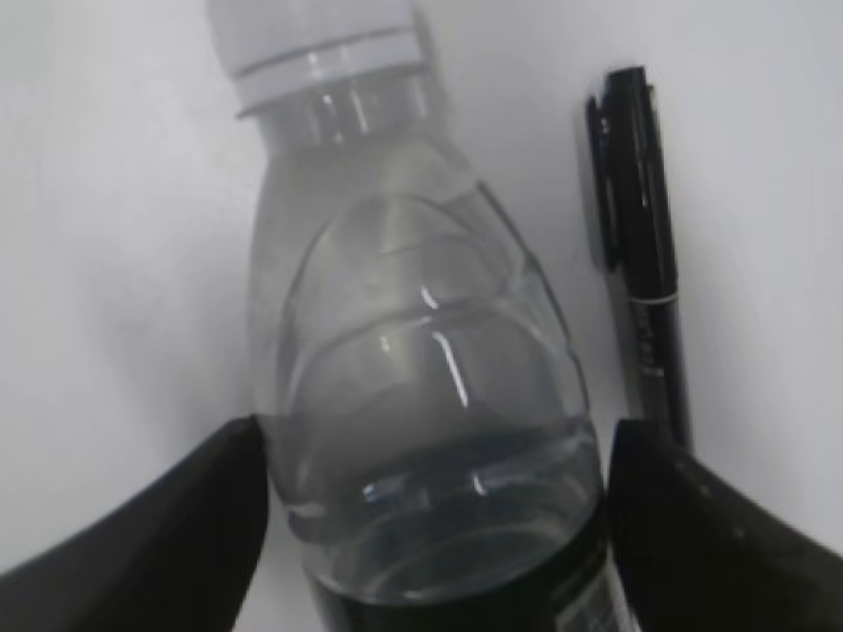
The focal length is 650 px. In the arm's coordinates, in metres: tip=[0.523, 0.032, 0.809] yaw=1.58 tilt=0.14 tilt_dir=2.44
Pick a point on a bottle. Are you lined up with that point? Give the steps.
Bottle: at (422, 436)
Where the gripper would land: (436, 485)
Error right in the picture ≈ -0.004 m
Error up in the picture ≈ 0.016 m
Picture right, in the arm's axes = (cos(yaw), sin(yaw)) = (cos(1.58), sin(1.58)) = (-0.009, 1.000)
Picture up, in the arm's axes = (-sin(yaw), cos(yaw)) = (-1.000, -0.009)
Move = error right * picture right + error up * picture up = -0.004 * (-0.009, 1.000) + 0.016 * (-1.000, -0.009) = (-0.016, -0.004) m
Target = tip + move = (0.523, 0.032) + (-0.016, -0.004) = (0.507, 0.028) m
Distance to move = sqrt((-0.016)^2 + (-0.004)^2) = 0.016 m
Lined up (within 0.02 m)? 0.016 < 0.02, so yes
